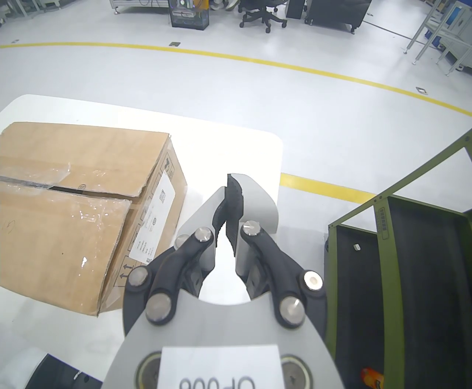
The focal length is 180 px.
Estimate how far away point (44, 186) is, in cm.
22.3
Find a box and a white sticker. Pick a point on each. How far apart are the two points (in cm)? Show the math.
Box: at (90, 202), depth ~ 21.2 cm
White sticker: at (143, 250), depth ~ 24.2 cm
Gap across the image ~ 8.5 cm
Depth gap = 24.2 - 21.2 = 3.0 cm
Straight-line distance = sqrt(gap across the image**2 + depth gap**2) = sqrt(8.5**2 + 3.0**2) = 9.0 cm
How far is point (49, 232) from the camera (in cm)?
19.7
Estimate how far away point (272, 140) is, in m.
0.483
